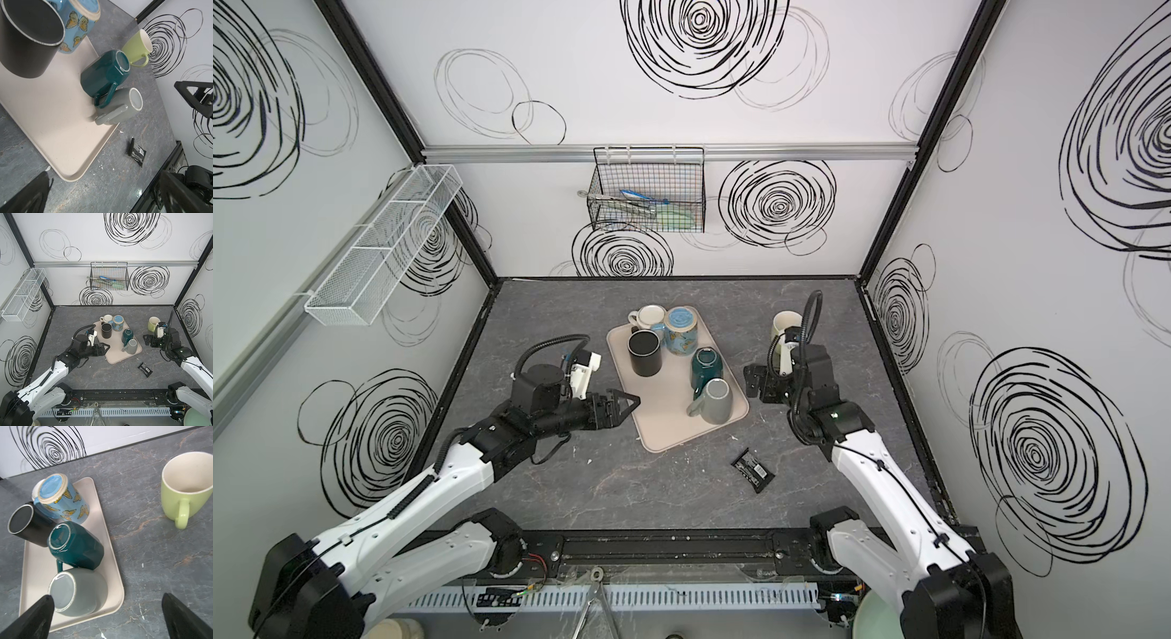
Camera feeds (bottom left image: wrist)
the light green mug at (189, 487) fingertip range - 10in.
